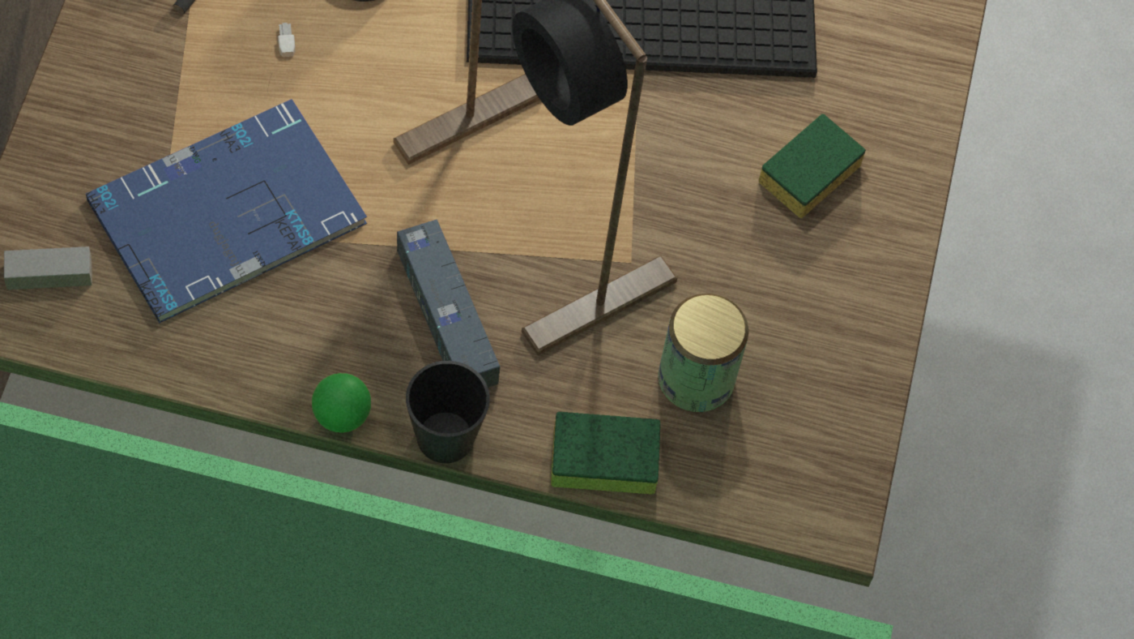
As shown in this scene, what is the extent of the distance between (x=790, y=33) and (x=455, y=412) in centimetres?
55.1

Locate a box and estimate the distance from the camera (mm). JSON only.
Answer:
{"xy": [445, 299], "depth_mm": 2420}

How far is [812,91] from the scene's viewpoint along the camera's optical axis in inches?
102.49

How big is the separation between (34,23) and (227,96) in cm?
41.7

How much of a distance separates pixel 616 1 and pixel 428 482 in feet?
2.440

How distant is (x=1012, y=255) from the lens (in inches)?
129.87

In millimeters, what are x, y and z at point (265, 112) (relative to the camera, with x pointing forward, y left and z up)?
(2531, 300, 206)

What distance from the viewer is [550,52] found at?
2.190 m

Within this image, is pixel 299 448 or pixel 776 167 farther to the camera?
pixel 299 448

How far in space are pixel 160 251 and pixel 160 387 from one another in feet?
0.454

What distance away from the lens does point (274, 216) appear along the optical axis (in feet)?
8.128

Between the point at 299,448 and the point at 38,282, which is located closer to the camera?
the point at 38,282

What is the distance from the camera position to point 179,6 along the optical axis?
2582mm

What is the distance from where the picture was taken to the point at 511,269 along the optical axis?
2.484m

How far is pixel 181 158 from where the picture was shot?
2.500 metres

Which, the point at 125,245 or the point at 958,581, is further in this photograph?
the point at 958,581

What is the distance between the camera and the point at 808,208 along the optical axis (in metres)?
2.525

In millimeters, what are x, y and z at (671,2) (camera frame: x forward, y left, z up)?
(2621, -108, 326)
